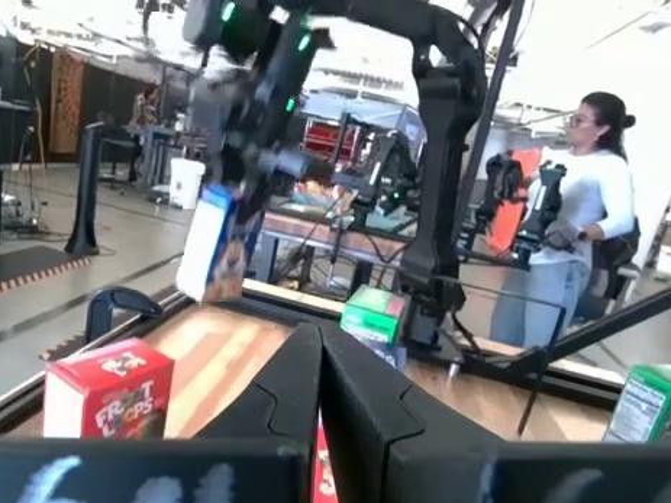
is the green cereal box seen at (664, 392) farther from the camera than the red box seen at (107, 384) or closer? one word please farther
Which horizontal direction in the frame leads the blue cereal box seen at (221, 239) to the red box seen at (107, 384)? left
Across the image, toward the blue cereal box seen at (221, 239), which way does the green cereal box seen at (664, 392) need to go? Left or right? left
If the gripper picked up the red box seen at (107, 384), would it bring it closer to the camera or farther from the camera to place it at the blue cereal box seen at (221, 239)? farther
Take the blue cereal box seen at (221, 239) as the reference point: in the frame, is the red box seen at (107, 384) up or down from it? down
